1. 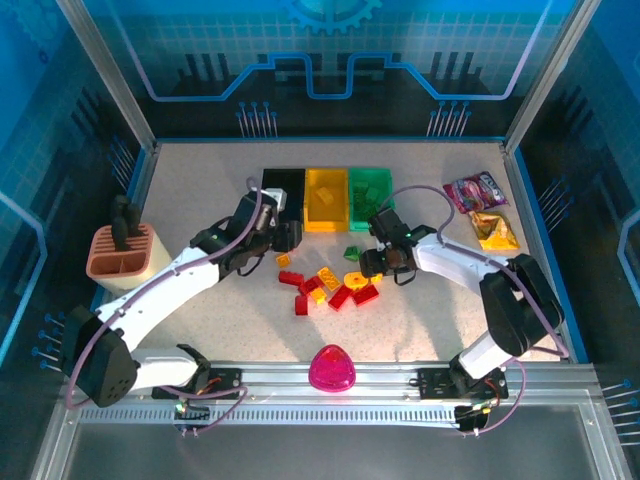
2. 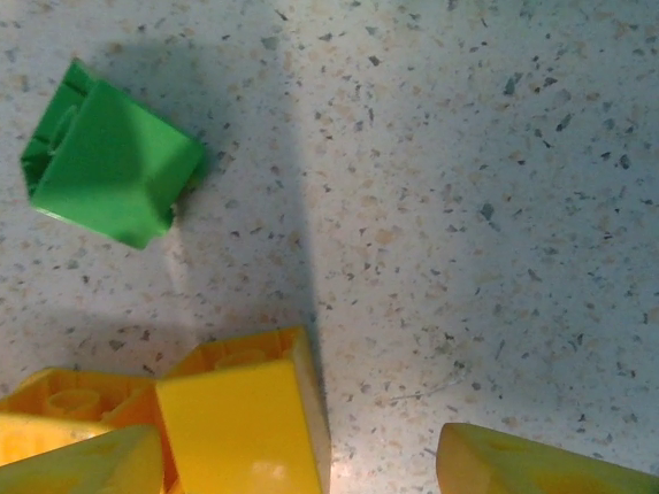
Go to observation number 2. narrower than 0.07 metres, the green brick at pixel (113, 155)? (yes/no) Yes.
